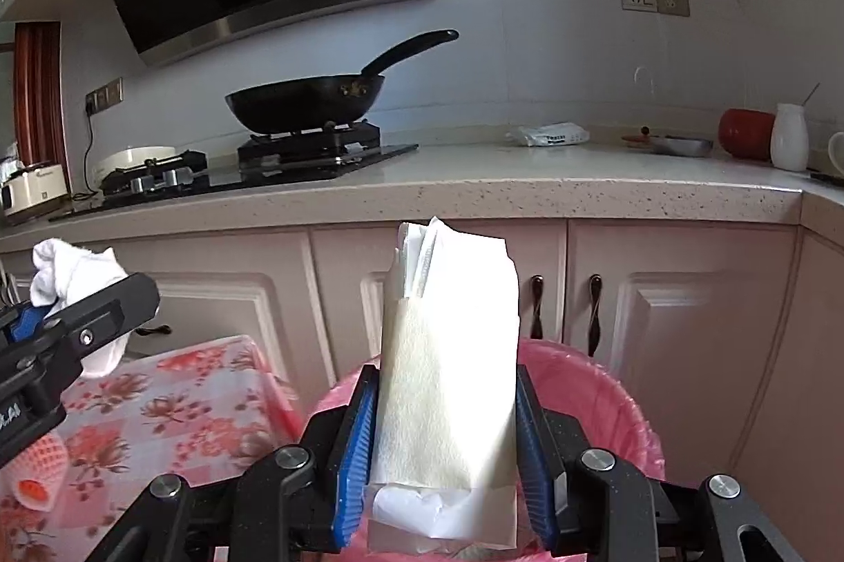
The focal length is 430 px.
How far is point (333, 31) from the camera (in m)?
0.907
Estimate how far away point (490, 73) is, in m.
0.891
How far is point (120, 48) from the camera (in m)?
1.005
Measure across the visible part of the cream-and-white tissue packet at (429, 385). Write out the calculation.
Physical span ≈ 3.5 cm
Endpoints: (381, 385), (515, 386)
Span in pixels = √((515 - 381)² + (386 - 385)²) = 134 px
